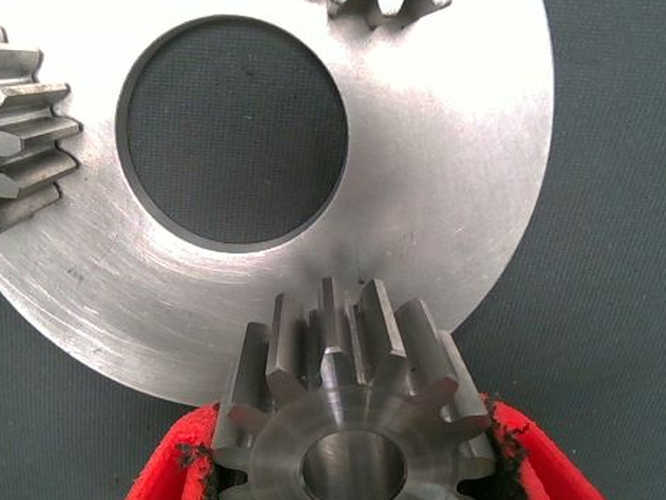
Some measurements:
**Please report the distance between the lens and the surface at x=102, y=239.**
130 millimetres.

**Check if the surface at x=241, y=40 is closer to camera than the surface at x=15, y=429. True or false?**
True.

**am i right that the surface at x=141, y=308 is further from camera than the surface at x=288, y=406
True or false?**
True.

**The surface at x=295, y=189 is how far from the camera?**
134 millimetres.

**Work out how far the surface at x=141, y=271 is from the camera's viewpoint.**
133 millimetres.

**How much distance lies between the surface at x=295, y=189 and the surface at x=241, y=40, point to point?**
35 millimetres.

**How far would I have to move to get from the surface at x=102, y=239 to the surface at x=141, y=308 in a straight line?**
19 millimetres.

